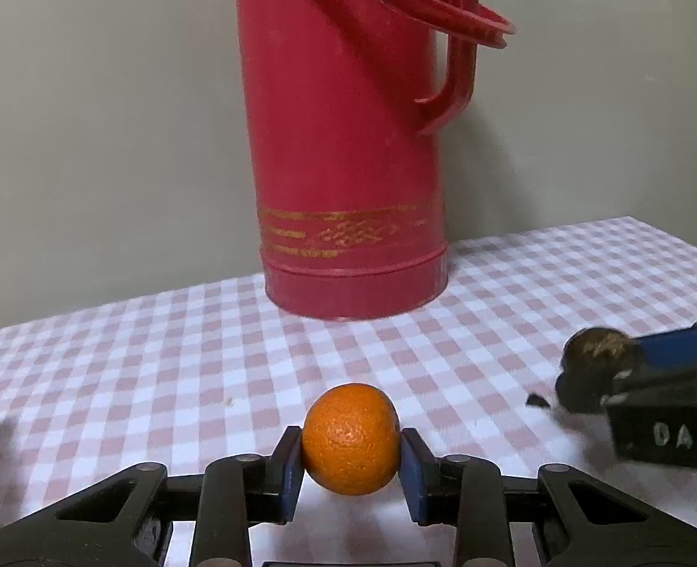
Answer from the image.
> How far from the camera would you say the spot at pixel (414, 351) is?
A: 0.282 meters
B: 0.466 meters
A
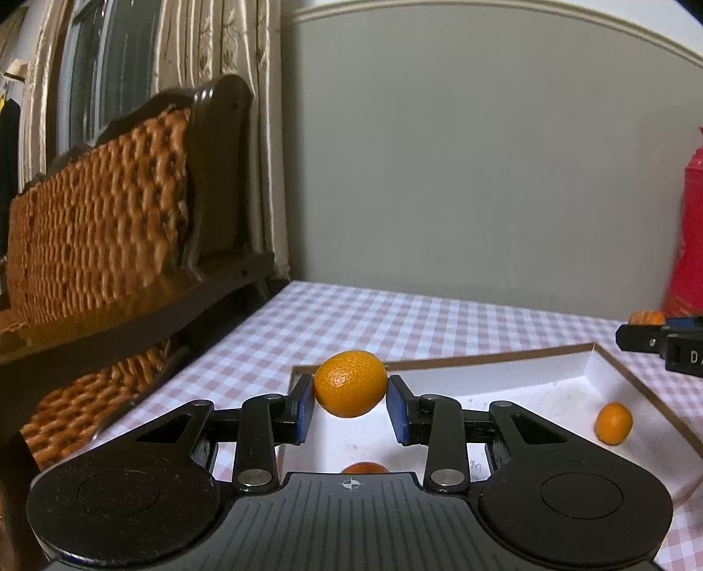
> How far from the camera would you say the spot at pixel (556, 321) is?
A: 0.446 meters
B: 0.797 meters
A
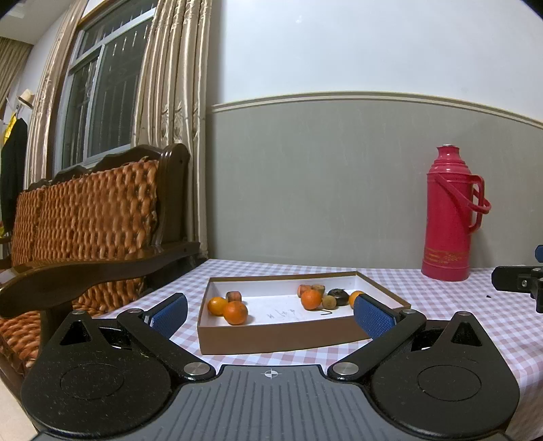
> How far from the camera would you say the spot at pixel (428, 89) is?
A: 0.645 meters
B: 2.986 meters
C: 1.388 meters
D: 6.425 meters
A
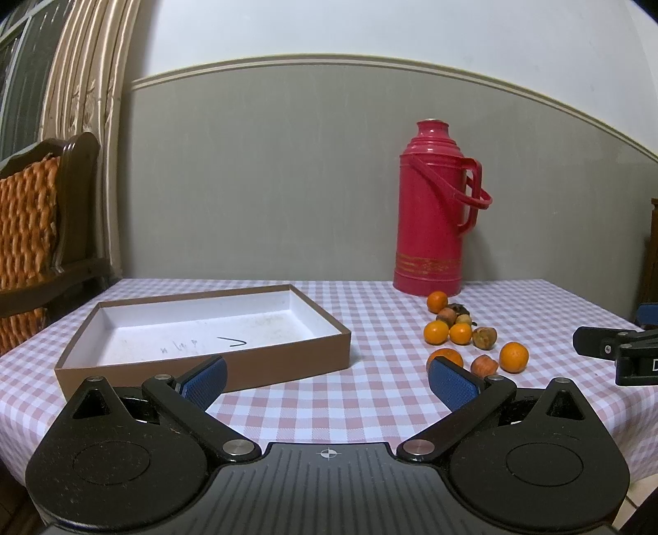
> How far from the camera would you say the spot at pixel (464, 228) is?
A: 0.562 meters
B: 1.006 meters
A
